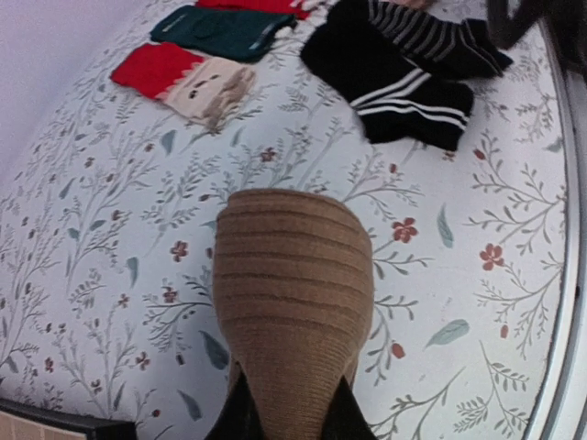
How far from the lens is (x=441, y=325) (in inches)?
6.58

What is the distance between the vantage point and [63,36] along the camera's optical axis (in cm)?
41.2

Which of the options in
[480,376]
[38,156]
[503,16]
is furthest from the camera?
[38,156]

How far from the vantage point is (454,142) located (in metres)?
0.207

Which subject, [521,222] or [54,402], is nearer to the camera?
[521,222]

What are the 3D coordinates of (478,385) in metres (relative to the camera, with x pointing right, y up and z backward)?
(0.113, -0.102, -0.146)

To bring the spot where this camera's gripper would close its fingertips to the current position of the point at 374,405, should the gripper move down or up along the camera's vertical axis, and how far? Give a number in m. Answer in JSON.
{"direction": "down", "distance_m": 0.061}

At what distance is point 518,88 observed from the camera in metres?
0.216

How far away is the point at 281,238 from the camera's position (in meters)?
0.089

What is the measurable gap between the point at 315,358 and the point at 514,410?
164 mm

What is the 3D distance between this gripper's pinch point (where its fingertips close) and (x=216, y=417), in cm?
12.8

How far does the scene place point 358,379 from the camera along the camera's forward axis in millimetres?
168

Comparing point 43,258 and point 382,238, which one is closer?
point 382,238

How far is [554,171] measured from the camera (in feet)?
0.594

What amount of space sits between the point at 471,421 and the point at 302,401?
14.8 cm

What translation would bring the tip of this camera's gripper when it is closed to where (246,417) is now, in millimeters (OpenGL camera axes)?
(-11, 4, 31)

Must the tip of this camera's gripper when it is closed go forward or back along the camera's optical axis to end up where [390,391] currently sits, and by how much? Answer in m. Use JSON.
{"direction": "forward", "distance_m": 0.066}

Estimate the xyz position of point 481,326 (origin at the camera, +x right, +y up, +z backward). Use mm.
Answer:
(117, -68, -160)

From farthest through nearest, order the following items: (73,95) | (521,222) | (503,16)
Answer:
1. (73,95)
2. (521,222)
3. (503,16)

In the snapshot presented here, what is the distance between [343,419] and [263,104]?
0.266 meters

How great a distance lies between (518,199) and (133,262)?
0.309 metres

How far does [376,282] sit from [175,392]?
161 mm

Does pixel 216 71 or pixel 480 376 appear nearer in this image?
pixel 480 376

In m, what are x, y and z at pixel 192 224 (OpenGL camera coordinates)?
(-0.079, -0.007, -0.243)

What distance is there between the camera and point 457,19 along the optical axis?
269 millimetres

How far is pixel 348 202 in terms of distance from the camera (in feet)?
0.710

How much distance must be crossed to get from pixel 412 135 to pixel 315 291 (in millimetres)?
181
